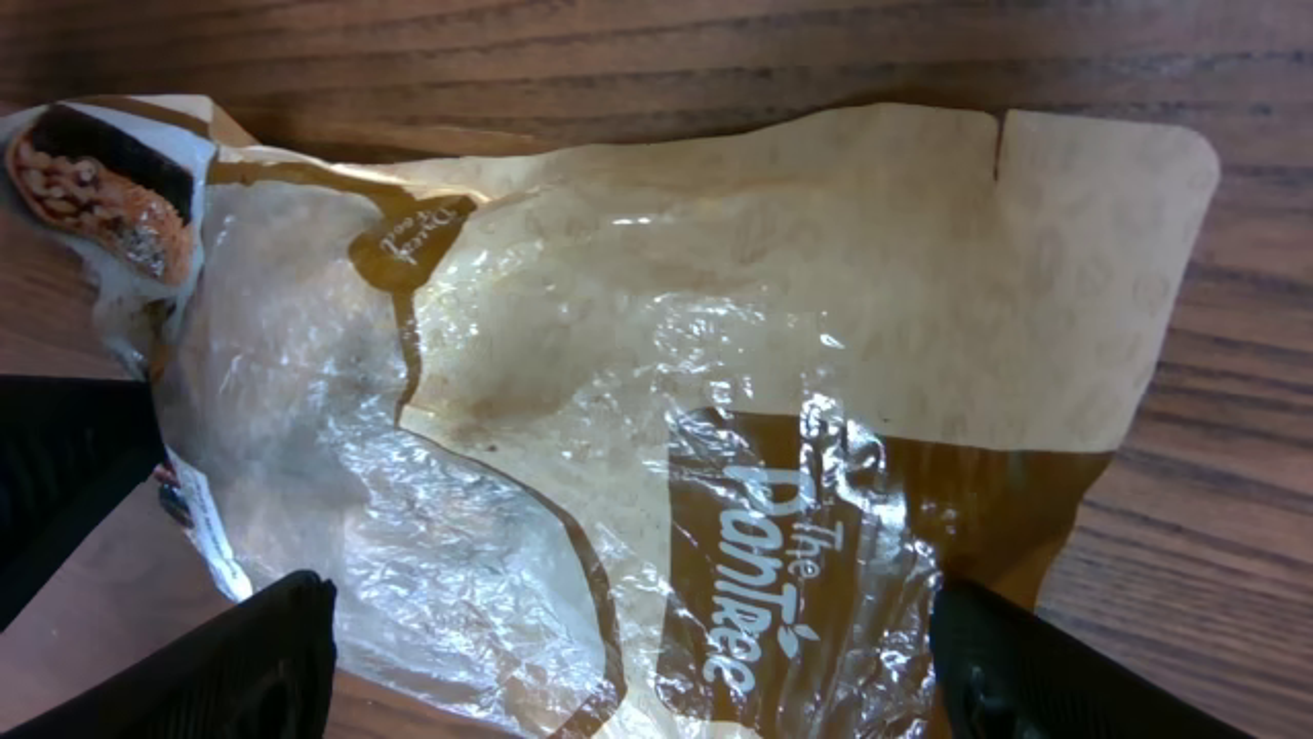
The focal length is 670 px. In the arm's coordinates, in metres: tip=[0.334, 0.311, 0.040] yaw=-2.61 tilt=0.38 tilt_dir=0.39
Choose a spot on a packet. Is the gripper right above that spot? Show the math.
Packet: pixel (630, 399)
Spot straight below the gripper: (694, 531)
Gap right in the image: about -0.012 m
Gap up in the image: about 0.022 m
Image right, in the arm's axes = (cos(yaw), sin(yaw)) = (cos(-2.61), sin(-2.61)) = (-0.862, -0.507)
Image up, in the arm's axes = (-sin(yaw), cos(yaw)) = (0.507, -0.862)
Move = gap right * image right + gap up * image up = -0.012 * (-0.862, -0.507) + 0.022 * (0.507, -0.862) = (0.021, -0.013) m
Goal = tip + move = (0.334, 0.311) + (0.021, -0.013) = (0.355, 0.298) m
Distance to move = sqrt(0.021^2 + (-0.013)^2) = 0.025 m
Lined up (within 0.02 m)? 0.025 >= 0.02, so no
